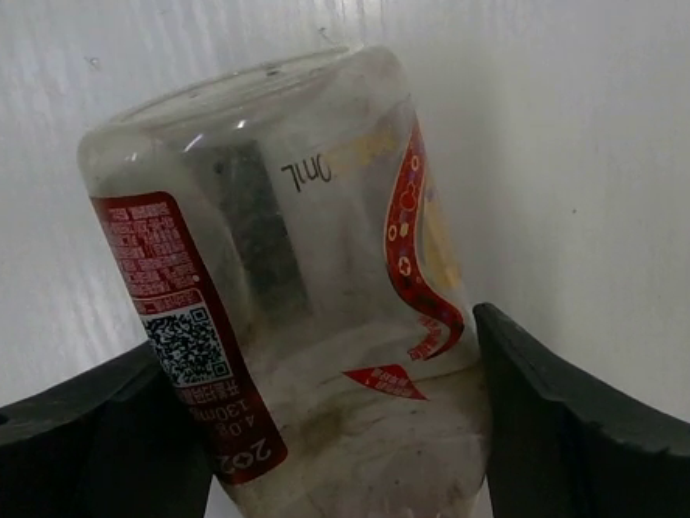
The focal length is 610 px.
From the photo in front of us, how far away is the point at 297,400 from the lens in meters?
0.104

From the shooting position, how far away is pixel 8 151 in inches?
5.93

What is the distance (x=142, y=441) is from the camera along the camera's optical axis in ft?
0.223

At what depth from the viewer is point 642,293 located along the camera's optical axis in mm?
159

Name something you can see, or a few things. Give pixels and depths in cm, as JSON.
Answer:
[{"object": "bottle", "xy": [285, 335], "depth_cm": 10.0}]

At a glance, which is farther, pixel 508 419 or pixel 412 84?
pixel 412 84

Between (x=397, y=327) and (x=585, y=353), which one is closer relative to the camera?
(x=397, y=327)

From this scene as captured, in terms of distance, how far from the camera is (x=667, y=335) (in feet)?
0.532

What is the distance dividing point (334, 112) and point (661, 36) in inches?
3.70

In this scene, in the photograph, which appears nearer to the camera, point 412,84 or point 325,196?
point 325,196

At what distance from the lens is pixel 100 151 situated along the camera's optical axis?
0.281ft

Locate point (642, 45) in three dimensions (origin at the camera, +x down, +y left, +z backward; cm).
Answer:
(-5.1, -7.1, -14.0)

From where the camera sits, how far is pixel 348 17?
0.459ft

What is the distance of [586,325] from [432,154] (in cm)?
6.3

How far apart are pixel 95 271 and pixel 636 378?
14.8cm

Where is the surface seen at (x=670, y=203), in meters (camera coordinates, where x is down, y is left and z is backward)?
(-0.014, -0.084, -0.151)

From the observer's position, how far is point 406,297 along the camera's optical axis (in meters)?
0.107
